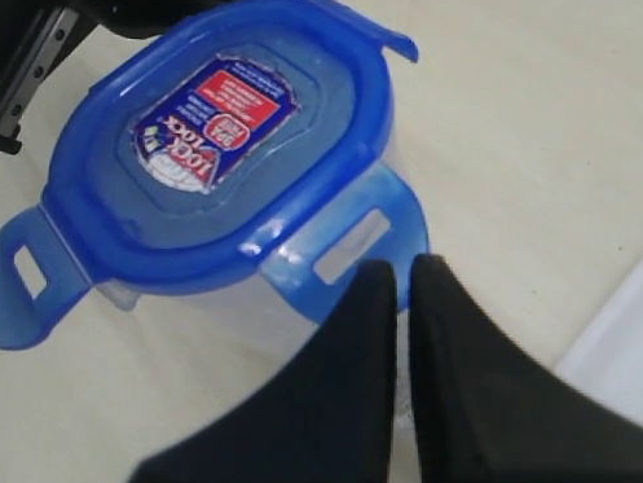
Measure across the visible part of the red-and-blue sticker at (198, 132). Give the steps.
True span ≈ 4.1 cm
Edges: (153, 176), (268, 67)
Span in pixels = sqrt((268 - 153)^2 + (176 - 67)^2) = 158 px
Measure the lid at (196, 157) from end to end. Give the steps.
True span ≈ 9.4 cm
Edges: (80, 263), (355, 14)
Span in pixels = sqrt((355 - 80)^2 + (263 - 14)^2) = 371 px
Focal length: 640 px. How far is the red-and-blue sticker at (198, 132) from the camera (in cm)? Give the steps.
Depth = focal length * true span / span in pixels = 640 * 4.1 / 158 = 16.6 cm
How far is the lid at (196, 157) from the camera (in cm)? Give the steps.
Depth = focal length * true span / span in pixels = 640 * 9.4 / 371 = 16.2 cm
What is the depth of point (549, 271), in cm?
30.6
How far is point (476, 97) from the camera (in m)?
0.38
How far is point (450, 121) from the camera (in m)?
0.38
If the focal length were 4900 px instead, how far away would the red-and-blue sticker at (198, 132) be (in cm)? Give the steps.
Depth = focal length * true span / span in pixels = 4900 * 4.1 / 158 = 127.2 cm
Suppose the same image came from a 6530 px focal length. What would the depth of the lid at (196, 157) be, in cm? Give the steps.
Depth = focal length * true span / span in pixels = 6530 * 9.4 / 371 = 165.5 cm
